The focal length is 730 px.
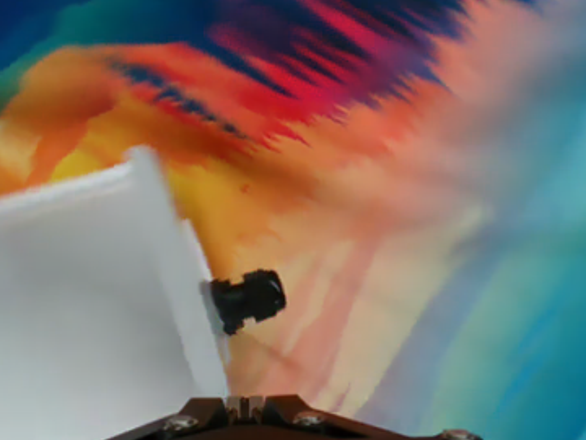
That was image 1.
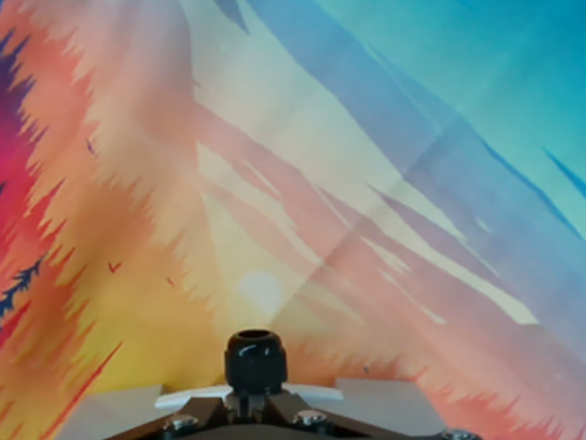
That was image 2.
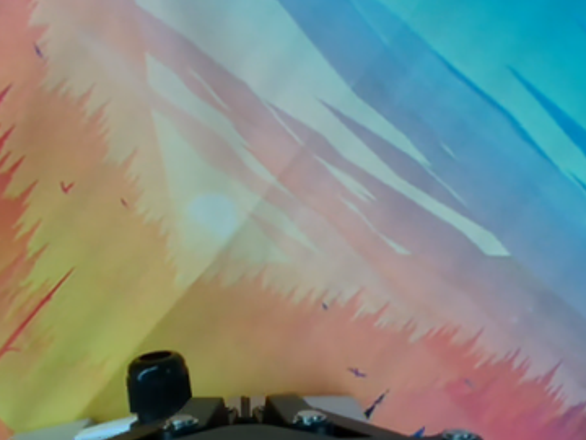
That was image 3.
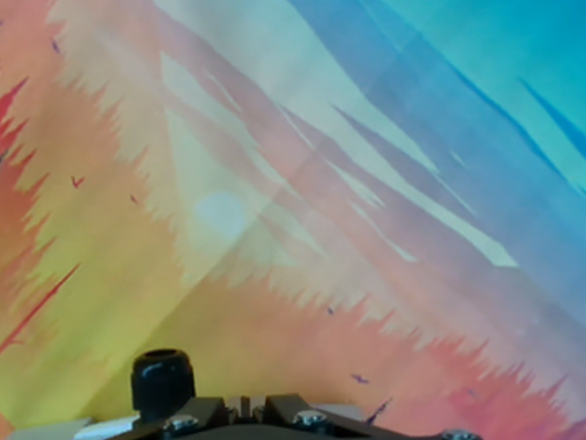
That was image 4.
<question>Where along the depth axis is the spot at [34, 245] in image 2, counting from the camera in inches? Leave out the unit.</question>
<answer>14</answer>
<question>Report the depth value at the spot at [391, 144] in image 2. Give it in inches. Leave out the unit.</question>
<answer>14</answer>
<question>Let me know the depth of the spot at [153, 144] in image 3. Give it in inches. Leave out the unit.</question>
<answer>13</answer>
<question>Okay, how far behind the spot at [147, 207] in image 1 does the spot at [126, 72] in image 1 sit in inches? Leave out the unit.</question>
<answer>3</answer>
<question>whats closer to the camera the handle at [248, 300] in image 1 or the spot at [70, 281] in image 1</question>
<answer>handle at [248, 300] in image 1</answer>
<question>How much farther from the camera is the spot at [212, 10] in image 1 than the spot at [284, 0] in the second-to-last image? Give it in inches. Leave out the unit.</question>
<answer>4</answer>
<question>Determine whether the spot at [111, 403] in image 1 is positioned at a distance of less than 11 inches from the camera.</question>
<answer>No</answer>
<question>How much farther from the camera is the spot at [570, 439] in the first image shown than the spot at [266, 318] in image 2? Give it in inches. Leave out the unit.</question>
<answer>4</answer>
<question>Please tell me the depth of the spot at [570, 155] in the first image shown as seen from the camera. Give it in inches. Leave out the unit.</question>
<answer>17</answer>
